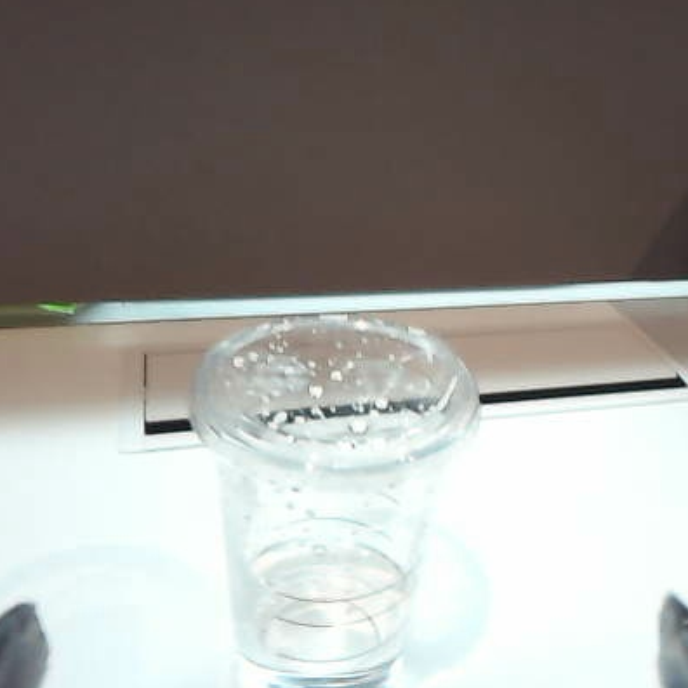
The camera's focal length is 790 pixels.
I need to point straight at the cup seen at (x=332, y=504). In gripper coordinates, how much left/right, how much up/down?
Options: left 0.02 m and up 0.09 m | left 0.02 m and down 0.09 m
left 0.02 m and down 0.09 m
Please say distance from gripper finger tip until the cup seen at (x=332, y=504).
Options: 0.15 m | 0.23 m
0.15 m
